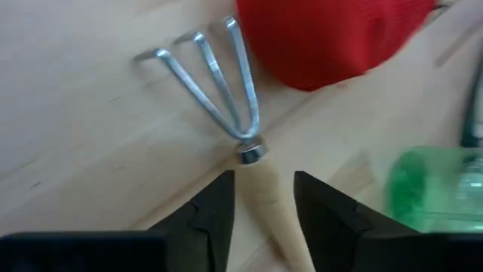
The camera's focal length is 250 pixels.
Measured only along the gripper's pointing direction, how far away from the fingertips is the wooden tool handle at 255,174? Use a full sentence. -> Looking down the gripper's axis, the fingertips are behind the wooden tool handle at 255,174 by 0.028 meters.
